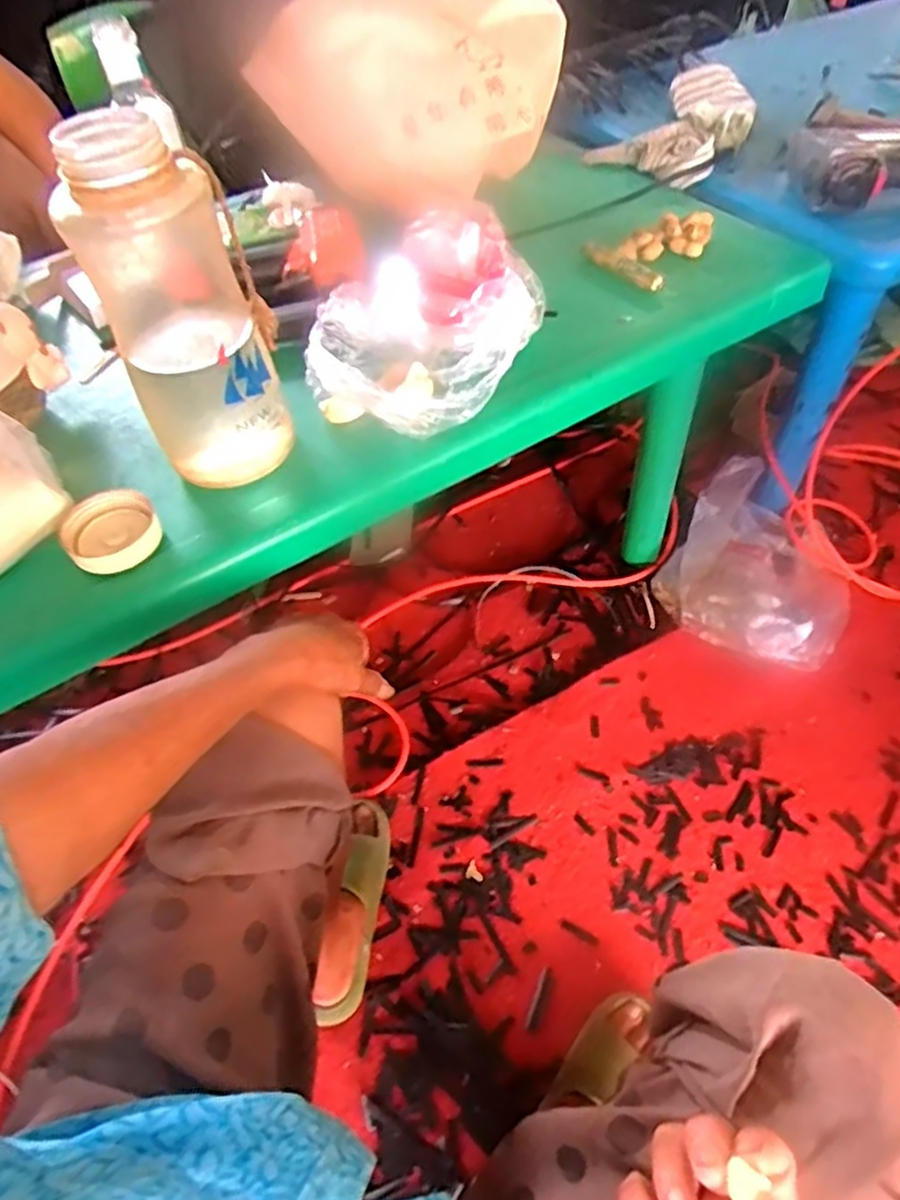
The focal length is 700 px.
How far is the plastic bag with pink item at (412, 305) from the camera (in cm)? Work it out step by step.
Edge pixels: (326, 420), (517, 255)
Actual size ≈ 22.0 cm
Size in the image = sqrt((517 - 326)^2 + (420 - 255)^2) = 252 px
Depth = focal length * actual size / size in the image = 700 * 22.0 / 252 = 61.1 cm
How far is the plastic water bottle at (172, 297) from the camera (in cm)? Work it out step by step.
Edge pixels: (90, 111), (266, 477)
Actual size ≈ 28.7 cm
Size in the image = sqrt((266 - 90)^2 + (477 - 111)^2) = 406 px
Depth = focal length * actual size / size in the image = 700 * 28.7 / 406 = 49.5 cm
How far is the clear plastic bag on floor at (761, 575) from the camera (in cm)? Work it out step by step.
Edge pixels: (689, 526), (849, 613)
Actual size ≈ 26.8 cm
Size in the image = sqrt((849 - 689)^2 + (613 - 526)^2) = 182 px
Depth = focal length * actual size / size in the image = 700 * 26.8 / 182 = 103.1 cm
